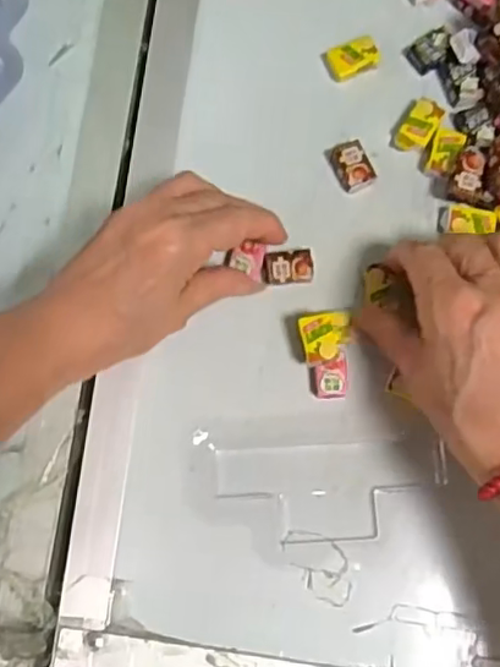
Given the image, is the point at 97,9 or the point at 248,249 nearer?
the point at 248,249

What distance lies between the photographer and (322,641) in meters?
0.35

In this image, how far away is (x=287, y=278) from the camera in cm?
37.7

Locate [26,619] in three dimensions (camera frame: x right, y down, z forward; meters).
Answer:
(-0.116, 0.148, 0.343)

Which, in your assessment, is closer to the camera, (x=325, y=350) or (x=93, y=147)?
(x=325, y=350)

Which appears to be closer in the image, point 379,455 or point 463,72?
point 379,455

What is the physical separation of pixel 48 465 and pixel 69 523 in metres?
0.03

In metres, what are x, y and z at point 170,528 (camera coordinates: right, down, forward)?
(-0.042, 0.103, 0.357)

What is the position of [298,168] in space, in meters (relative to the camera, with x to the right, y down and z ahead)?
(0.027, -0.091, 0.401)

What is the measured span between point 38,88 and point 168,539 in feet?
0.87

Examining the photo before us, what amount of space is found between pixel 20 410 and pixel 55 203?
0.15m

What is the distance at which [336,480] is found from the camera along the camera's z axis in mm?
364

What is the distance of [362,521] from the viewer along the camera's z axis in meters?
0.36

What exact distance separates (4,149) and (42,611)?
0.26 metres

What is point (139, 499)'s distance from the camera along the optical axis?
0.36 m

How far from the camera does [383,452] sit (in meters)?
0.37

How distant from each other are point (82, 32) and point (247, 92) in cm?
10.4

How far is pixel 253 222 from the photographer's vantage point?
1.124ft

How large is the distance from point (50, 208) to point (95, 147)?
44 mm

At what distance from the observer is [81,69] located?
0.41 m

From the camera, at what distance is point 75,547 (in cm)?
35.3
